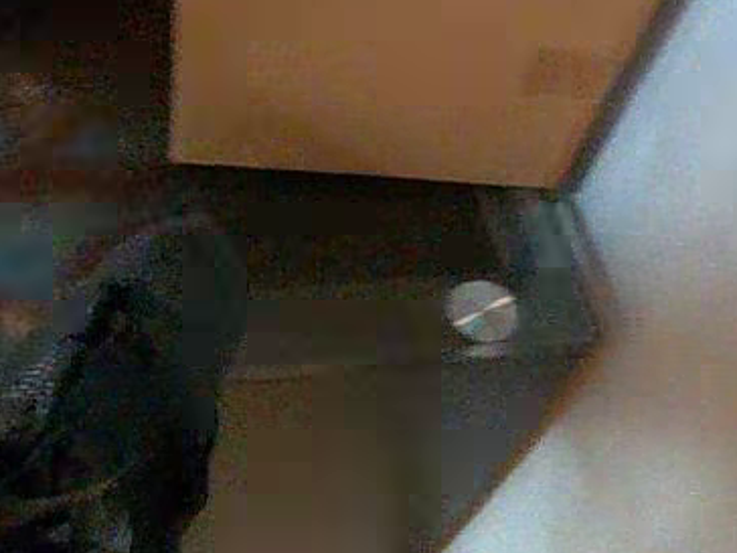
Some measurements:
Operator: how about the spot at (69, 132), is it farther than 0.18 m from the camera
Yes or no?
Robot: yes
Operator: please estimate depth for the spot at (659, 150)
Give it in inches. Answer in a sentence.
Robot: From the viewpoint of this photo, the spot at (659, 150) is 13.1 in away.
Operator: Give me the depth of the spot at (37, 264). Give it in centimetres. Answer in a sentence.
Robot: Seen from the camera, the spot at (37, 264) lies at a depth of 31.8 cm.
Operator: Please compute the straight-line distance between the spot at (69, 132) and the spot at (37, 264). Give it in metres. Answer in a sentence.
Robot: The spot at (69, 132) and the spot at (37, 264) sit about 0.064 m from each other.
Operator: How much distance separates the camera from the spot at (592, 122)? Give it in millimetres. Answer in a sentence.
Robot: Looking through the camera, the spot at (592, 122) is about 378 mm away.
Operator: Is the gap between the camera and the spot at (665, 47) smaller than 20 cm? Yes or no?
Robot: no
